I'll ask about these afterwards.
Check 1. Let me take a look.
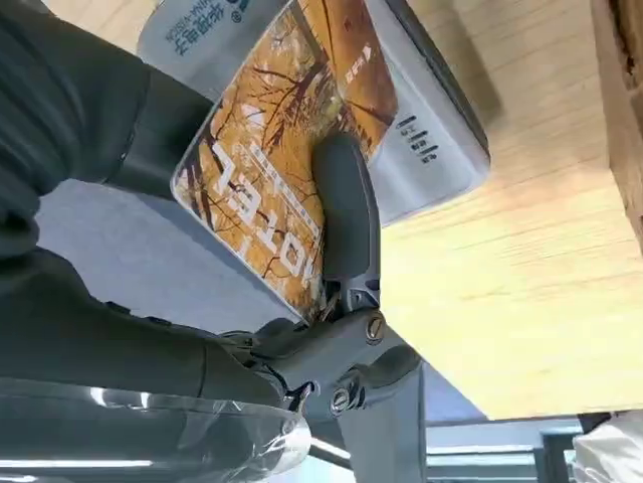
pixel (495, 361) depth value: 33.0 centimeters
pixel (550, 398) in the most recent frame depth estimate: 37.0 centimeters
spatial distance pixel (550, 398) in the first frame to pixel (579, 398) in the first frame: 2.3 centimeters
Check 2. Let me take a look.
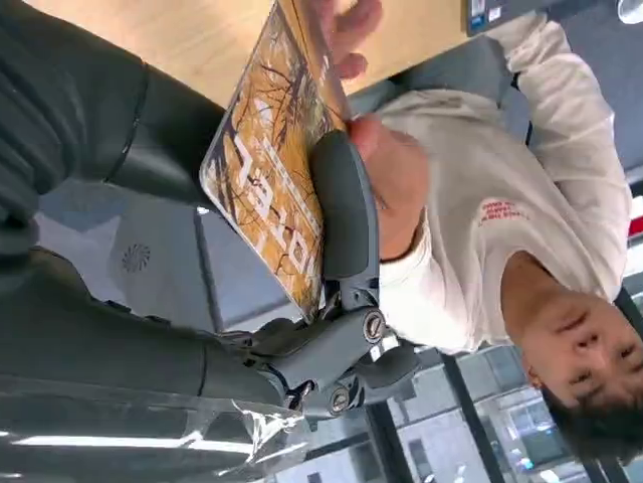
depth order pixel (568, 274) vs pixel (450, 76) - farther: pixel (450, 76)
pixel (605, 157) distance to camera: 69.9 centimeters
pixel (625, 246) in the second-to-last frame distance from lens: 21.2 centimeters
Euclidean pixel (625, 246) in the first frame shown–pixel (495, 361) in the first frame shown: 15.0 centimeters
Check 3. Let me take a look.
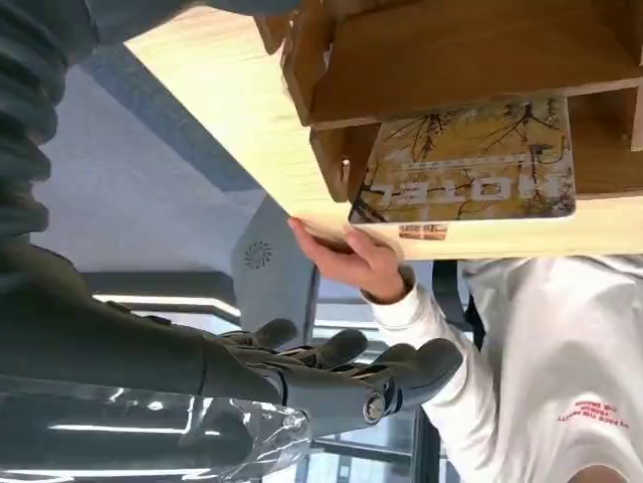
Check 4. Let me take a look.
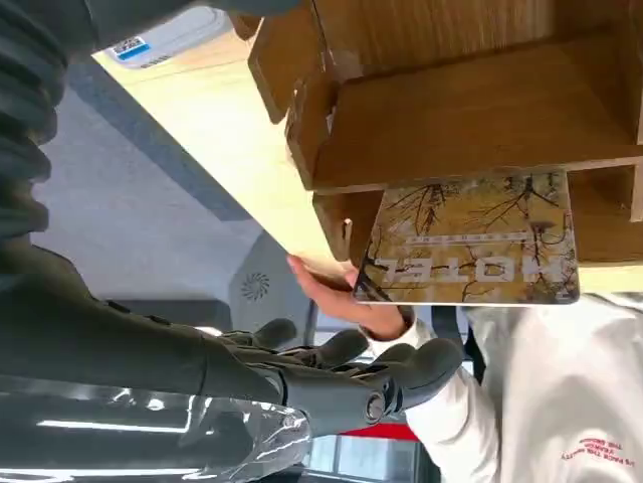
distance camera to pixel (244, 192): 39.0 centimeters
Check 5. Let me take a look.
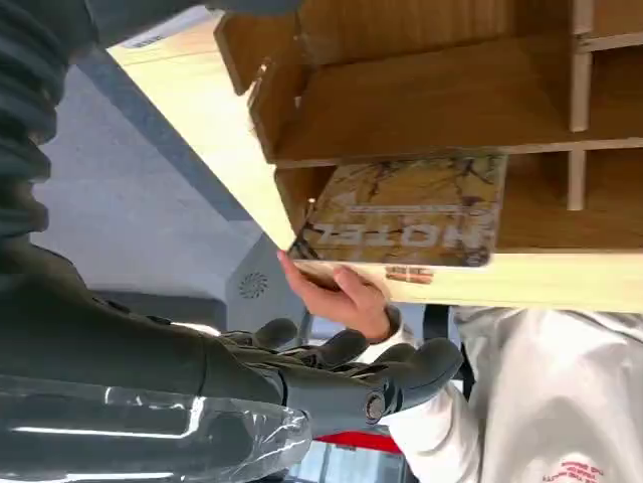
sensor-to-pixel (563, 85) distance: 12.7 centimeters
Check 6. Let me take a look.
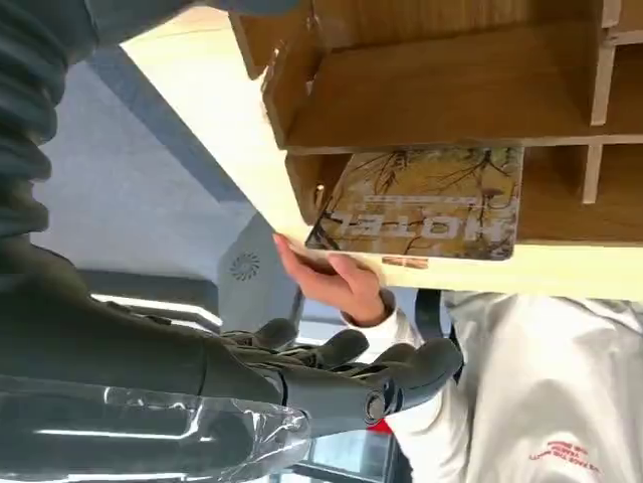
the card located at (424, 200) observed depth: 11.9 centimeters
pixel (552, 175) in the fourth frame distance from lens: 12.1 centimeters
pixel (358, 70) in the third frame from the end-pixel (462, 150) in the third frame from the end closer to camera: pixel (462, 150) in the third frame from the end
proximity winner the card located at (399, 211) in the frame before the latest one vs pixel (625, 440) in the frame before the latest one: the card located at (399, 211) in the frame before the latest one
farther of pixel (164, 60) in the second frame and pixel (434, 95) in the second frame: pixel (434, 95) in the second frame
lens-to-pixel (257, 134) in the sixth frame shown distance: 34.9 centimeters
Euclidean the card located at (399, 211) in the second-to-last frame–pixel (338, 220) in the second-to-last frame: 1.7 centimeters
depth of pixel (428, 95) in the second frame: 85.0 centimeters
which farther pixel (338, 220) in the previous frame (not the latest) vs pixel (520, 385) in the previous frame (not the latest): pixel (520, 385) in the previous frame (not the latest)
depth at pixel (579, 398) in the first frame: 36.0 centimeters
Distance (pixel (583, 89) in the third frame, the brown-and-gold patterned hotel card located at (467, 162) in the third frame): 3.9 centimeters
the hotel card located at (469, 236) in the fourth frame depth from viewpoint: 11.5 centimeters
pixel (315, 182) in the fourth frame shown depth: 15.2 centimeters
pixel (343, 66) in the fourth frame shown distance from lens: 17.1 centimeters
